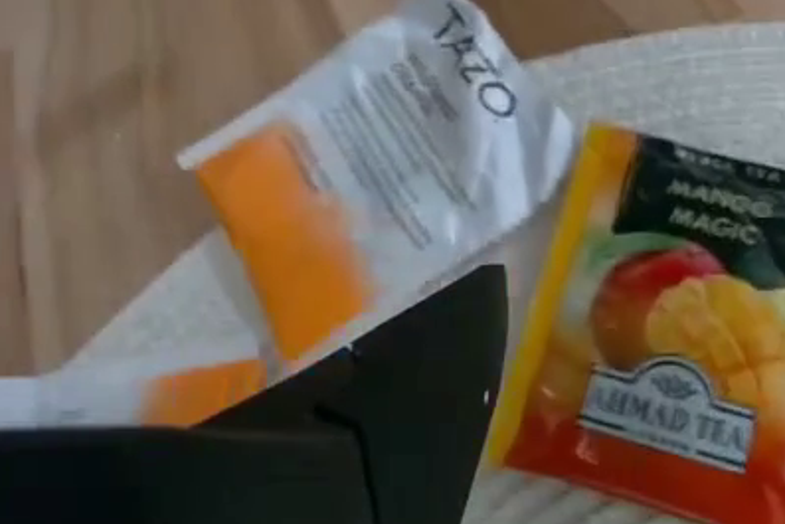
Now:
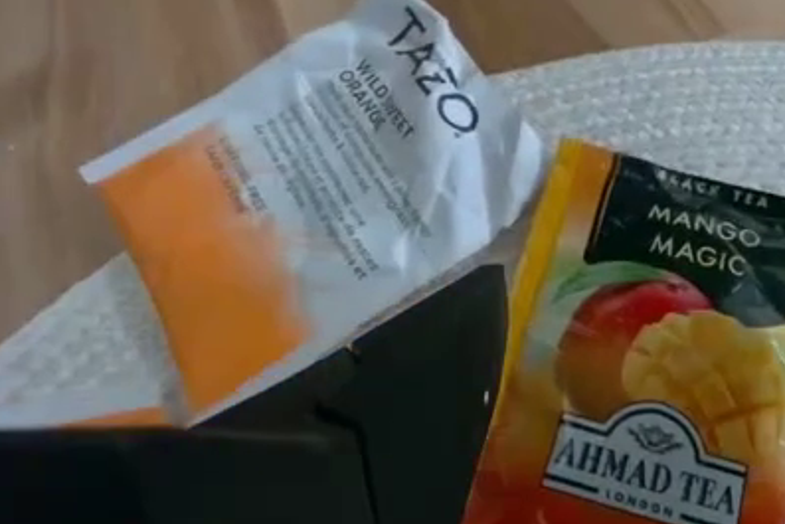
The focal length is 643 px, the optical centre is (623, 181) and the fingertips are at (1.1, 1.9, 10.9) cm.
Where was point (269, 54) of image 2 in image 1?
[328, 48]
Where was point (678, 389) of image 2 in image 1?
[694, 344]
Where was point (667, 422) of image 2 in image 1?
[685, 372]
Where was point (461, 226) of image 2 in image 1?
[503, 202]
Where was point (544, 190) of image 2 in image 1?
[575, 169]
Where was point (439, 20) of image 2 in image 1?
[478, 14]
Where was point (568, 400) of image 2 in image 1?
[599, 353]
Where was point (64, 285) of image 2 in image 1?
[172, 255]
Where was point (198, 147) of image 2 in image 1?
[274, 136]
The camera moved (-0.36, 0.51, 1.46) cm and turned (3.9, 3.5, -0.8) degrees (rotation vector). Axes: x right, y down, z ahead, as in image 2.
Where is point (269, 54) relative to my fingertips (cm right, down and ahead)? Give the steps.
Same point in image 1: (328, 48)
Lens distortion: small
Corrected for the turn = (328, 48) rotated by (-3.9, -3.5, 0.8) degrees = (285, 85)
Shift in y = 85 - 54 = 31 px
Pixels from centre = 85 - 181 = -96 px
Depth = (focal length * move down - pixels from centre * move ahead) / shift = (643 * 0.51 - (-96) * 1.46) / 31 = (327.93 - (-140.16)) / 31 = 468.09 / 31 = 15.1 cm
Right of the camera = (x - centre x) * depth / focal length = (269 - 623) * 15.1 / 643 = -8.3 cm
Down from the camera = (y - centre y) * depth / focal length = (54 - 181) * 15.1 / 643 = -3.0 cm
From the fingertips = (right, down, depth) - fingertips = (-8.3, -3.0, 15.1) - (1.1, 1.9, 10.9) = (-9.4, -4.9, 4.2) cm
Would closing now pinch that exact spot? no
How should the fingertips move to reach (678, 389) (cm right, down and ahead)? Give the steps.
Same point in image 1: (694, 344)
Lens distortion: small
Corrected for the turn = (694, 344) rotated by (-3.9, -3.5, 0.8) degrees = (653, 391)
Shift in x = 653 - 678 = -25 px
Pixels from centre = 653 - 623 = 30 px
Depth = (focal length * move right - pixels from centre * move ahead) / shift = (643 * (-0.36) - 30 * 1.46) / (-25) = (-231.48 - 43.8) / (-25) = -275.28 / (-25) = 11.0 cm
Right of the camera = (x - centre x) * depth / focal length = (678 - 623) * 11.0 / 643 = 0.9 cm
Down from the camera = (y - centre y) * depth / focal length = (389 - 181) * 11.0 / 643 = 3.6 cm
From the fingertips = (right, down, depth) - fingertips = (0.9, 3.6, 11.0) - (1.1, 1.9, 10.9) = (-0.2, 1.7, 0.1) cm
Would closing now pinch that exact spot? maybe
